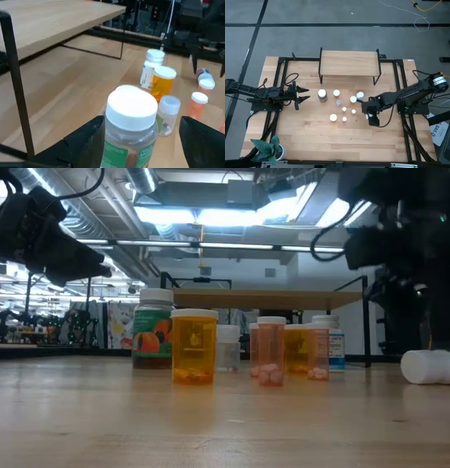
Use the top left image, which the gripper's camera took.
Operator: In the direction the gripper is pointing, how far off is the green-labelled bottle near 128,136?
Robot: 6.2 cm
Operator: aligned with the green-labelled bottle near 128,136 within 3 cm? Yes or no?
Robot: no
